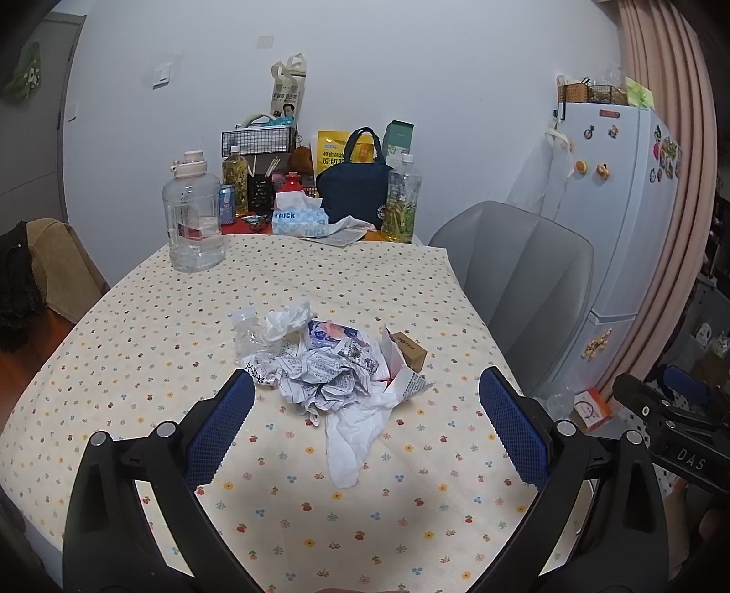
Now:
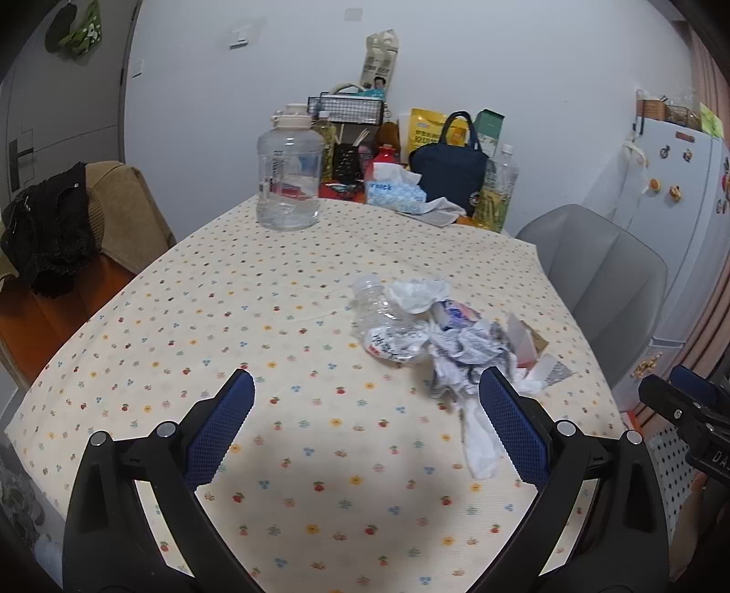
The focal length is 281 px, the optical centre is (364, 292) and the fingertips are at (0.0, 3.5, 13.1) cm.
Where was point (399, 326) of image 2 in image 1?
[270, 352]
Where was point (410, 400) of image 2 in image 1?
[279, 417]
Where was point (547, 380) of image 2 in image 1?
[405, 391]
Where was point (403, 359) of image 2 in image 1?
[268, 382]
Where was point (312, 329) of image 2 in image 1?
[203, 361]
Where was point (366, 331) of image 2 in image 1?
[241, 359]
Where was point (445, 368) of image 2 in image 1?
[288, 389]
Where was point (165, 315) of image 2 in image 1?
[95, 361]
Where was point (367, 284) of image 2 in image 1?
[241, 317]
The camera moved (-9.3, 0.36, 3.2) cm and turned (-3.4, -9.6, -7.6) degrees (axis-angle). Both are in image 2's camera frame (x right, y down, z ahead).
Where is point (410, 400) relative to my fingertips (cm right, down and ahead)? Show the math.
In image 1: (279, 417)
Lens distortion: too large to triangulate
Depth by eye ≈ 22.6 cm
Right of the camera ≈ 4.0 cm
Down from the camera ≈ 9.2 cm
From the fingertips = (right, down, depth) - fingertips = (4.0, 9.2, 22.6) - (0.0, 3.5, 13.1) = (4.0, 5.7, 9.5) cm
Between the fingers? no
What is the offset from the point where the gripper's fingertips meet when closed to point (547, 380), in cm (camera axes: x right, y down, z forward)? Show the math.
In image 1: (405, 391)
Lens distortion: too large to triangulate
Depth by eye ≈ 19.3 cm
Right of the camera ≈ 15.5 cm
Down from the camera ≈ 7.4 cm
From the fingertips = (right, down, depth) - fingertips = (15.5, 7.4, 19.3) - (0.0, 3.5, 13.1) = (15.5, 3.9, 6.2) cm
Between the fingers? no
